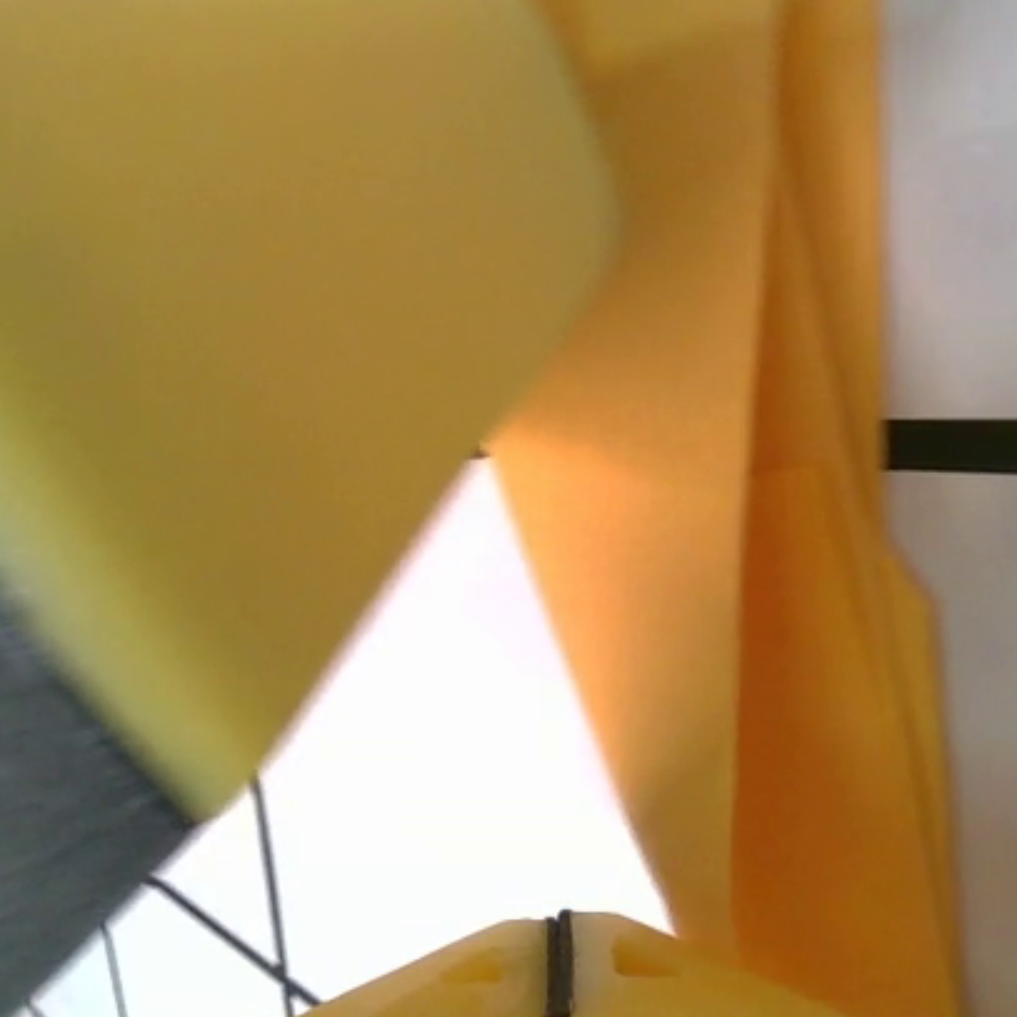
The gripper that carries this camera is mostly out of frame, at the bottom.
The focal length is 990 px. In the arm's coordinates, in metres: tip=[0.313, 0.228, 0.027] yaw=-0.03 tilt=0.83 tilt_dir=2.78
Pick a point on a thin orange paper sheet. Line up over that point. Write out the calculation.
Thin orange paper sheet: at (685, 463)
Going straight down, the gripper lands at: (658, 917)
Gap right in the image ~ 0.005 m
Gap up in the image ~ 0.047 m
Image right, in the arm's axes = (cos(yaw), sin(yaw)) = (cos(-0.03), sin(-0.03)) = (1.000, -0.030)
Image up, in the arm's axes = (-sin(yaw), cos(yaw)) = (0.030, 1.000)
Move = gap right * image right + gap up * image up = 0.005 * (1.000, -0.030) + 0.047 * (0.030, 1.000) = (0.006, 0.047) m
New position = tip + move = (0.313, 0.228) + (0.006, 0.047) = (0.319, 0.275) m
Distance to move = sqrt(0.006**2 + 0.047**2) = 0.047 m
Lined up to begin with (within 0.02 m)? 0.047 >= 0.02, so no
